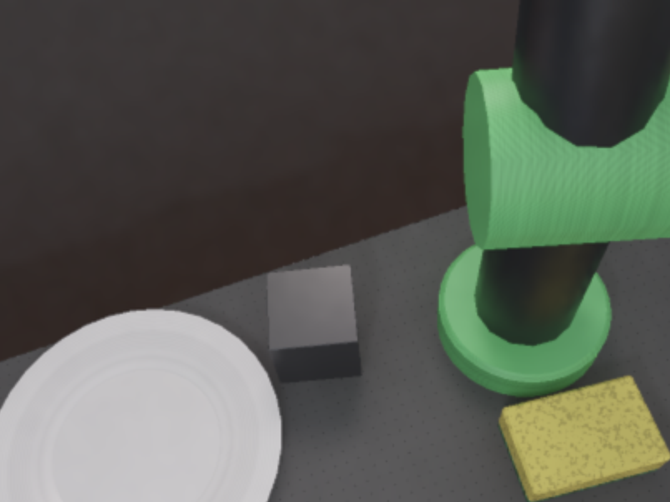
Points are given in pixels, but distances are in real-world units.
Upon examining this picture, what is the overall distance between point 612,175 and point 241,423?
0.30 m

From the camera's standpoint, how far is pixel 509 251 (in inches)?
16.36

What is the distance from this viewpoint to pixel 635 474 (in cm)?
47.2

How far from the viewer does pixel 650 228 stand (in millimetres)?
358

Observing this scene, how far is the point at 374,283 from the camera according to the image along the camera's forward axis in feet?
1.87

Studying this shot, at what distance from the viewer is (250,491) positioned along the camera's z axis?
476 millimetres

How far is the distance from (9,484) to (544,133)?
16.56 inches

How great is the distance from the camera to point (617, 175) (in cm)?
33.6

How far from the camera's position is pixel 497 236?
1.176 ft

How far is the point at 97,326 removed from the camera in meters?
0.55

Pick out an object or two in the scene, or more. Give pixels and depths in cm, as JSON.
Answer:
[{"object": "sponge", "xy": [581, 439], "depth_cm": 46.3}, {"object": "plate", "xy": [132, 457], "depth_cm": 50.4}, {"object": "block", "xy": [313, 324], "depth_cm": 48.7}]

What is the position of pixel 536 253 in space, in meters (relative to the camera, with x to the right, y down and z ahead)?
(0.111, 0.002, 0.400)

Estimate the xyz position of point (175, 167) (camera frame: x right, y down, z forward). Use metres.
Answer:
(-0.209, -0.109, 0.942)
